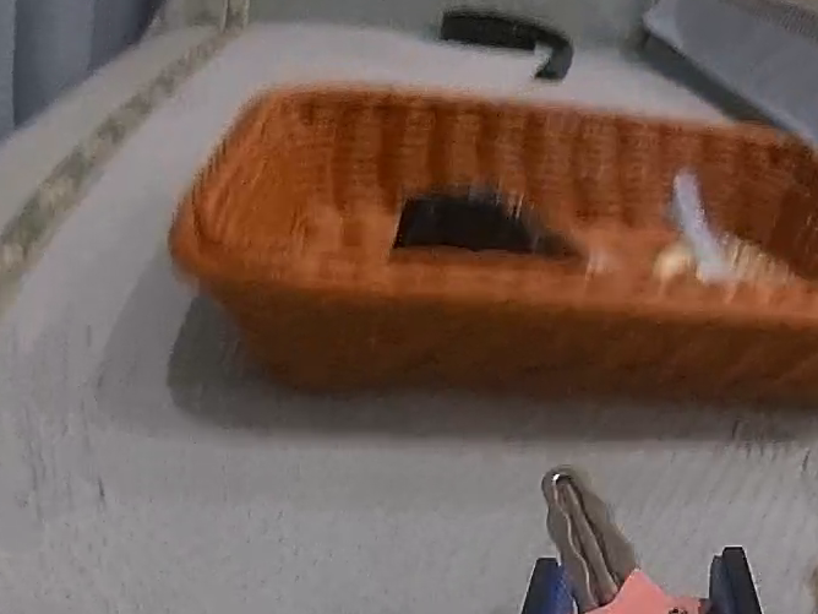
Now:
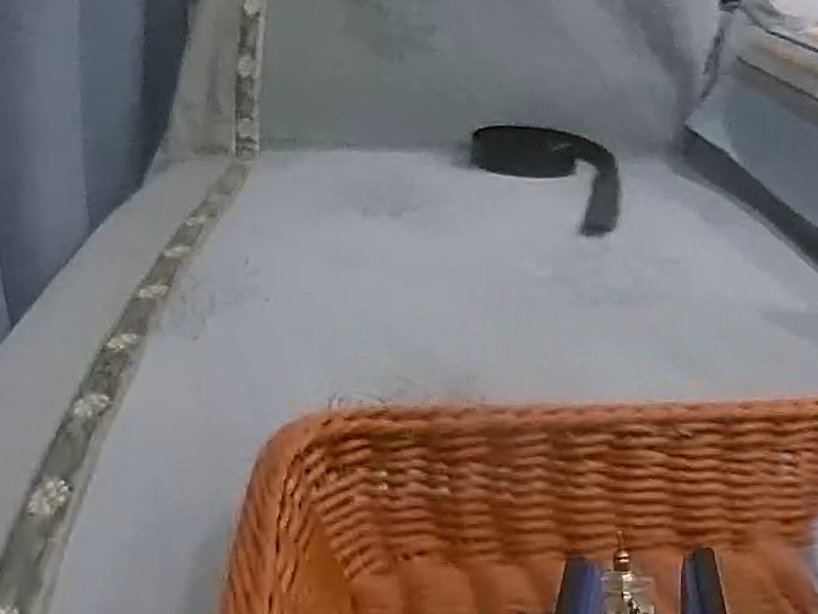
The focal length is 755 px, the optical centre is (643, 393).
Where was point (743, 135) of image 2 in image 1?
[691, 29]
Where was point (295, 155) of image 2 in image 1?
[281, 26]
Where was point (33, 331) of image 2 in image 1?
[45, 119]
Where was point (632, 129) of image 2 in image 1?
[592, 22]
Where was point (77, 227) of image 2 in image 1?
[79, 67]
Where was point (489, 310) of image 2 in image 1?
hidden
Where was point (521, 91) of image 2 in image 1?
out of view
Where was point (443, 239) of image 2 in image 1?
[411, 74]
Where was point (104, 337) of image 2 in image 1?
[111, 116]
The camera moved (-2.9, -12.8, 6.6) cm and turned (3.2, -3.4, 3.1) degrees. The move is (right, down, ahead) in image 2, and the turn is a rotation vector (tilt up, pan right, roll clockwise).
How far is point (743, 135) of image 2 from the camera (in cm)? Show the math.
In image 1: (691, 29)
Lens distortion: too large to triangulate
Depth by eye ≈ 94.1 cm
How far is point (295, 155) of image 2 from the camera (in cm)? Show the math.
In image 1: (281, 26)
Lens distortion: too large to triangulate
Depth by eye ≈ 85.8 cm
